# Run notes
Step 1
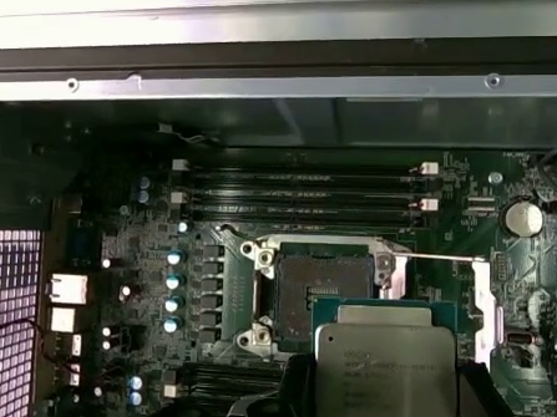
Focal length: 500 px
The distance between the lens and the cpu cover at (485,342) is 23.8 cm.
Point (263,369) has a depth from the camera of 30.2 cm.
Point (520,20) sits 30.4 cm from the camera.
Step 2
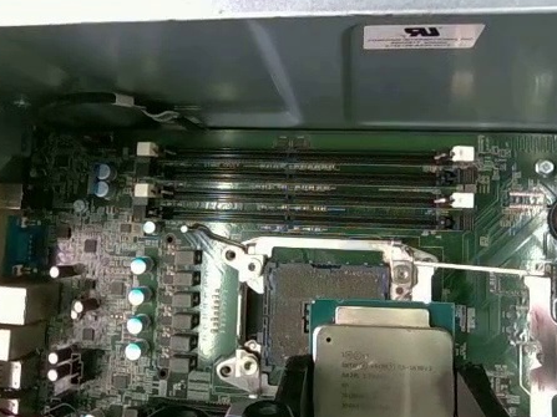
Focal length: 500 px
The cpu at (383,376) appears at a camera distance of 14.2 cm.
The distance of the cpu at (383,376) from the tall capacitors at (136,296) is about 14.5 cm.
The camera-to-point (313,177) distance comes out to 24.0 cm.
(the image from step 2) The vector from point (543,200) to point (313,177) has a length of 10.6 cm.
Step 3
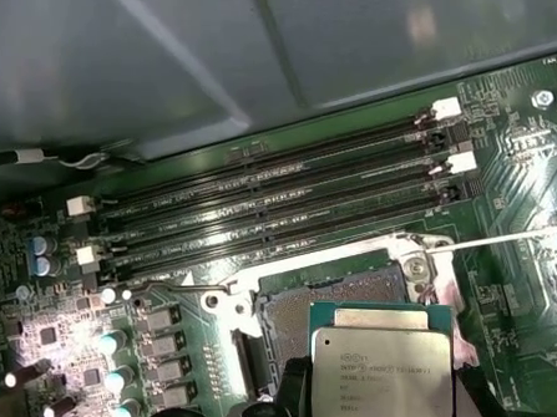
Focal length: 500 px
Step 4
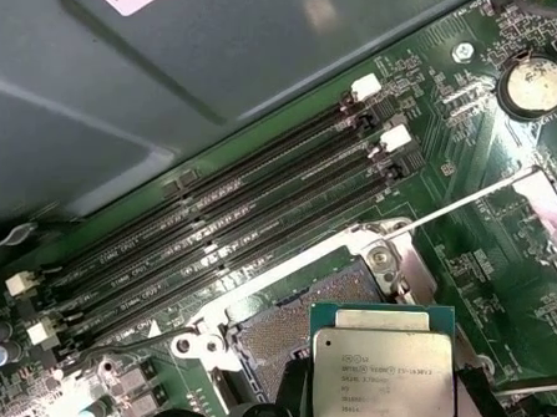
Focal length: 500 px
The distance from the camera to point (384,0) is 14.8 cm.
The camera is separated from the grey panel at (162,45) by 10.8 cm.
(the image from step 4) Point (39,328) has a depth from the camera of 18.2 cm.
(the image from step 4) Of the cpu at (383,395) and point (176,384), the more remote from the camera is point (176,384).
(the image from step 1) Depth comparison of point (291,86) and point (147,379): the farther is point (147,379).
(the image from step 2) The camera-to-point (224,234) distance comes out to 24.5 cm.
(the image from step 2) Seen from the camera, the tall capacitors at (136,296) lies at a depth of 24.7 cm.
